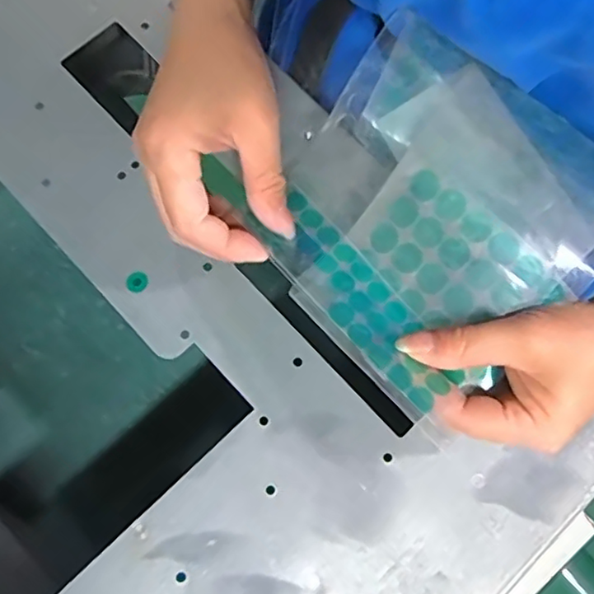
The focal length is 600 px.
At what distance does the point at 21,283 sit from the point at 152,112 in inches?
10.45

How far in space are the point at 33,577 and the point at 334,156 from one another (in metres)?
0.34

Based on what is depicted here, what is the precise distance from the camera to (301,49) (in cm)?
39.1

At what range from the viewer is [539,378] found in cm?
25.0

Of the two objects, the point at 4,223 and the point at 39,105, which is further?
the point at 4,223

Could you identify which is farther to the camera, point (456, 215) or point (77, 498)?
point (77, 498)

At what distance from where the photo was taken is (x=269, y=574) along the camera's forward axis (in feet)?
0.98

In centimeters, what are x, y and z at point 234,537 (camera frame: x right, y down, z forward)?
(-3.1, 12.1, 30.3)

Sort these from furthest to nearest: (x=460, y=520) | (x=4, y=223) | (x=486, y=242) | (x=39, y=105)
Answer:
(x=4, y=223), (x=39, y=105), (x=460, y=520), (x=486, y=242)

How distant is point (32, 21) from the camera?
0.37 m

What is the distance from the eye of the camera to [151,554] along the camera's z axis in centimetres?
30.1

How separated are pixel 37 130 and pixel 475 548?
334 millimetres

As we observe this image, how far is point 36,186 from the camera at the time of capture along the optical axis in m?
0.35

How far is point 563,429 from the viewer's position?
0.832 ft

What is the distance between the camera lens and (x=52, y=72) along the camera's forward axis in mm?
365

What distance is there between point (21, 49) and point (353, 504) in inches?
12.76

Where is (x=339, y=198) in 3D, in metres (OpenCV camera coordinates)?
(0.025, -0.057, 0.349)

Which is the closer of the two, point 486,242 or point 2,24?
point 486,242

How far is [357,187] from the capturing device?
1.146 ft

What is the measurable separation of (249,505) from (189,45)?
0.722ft

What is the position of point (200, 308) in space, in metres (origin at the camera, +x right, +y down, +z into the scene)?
(-0.052, 0.006, 0.329)

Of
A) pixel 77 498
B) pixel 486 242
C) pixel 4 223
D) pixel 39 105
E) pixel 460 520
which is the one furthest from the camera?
pixel 4 223
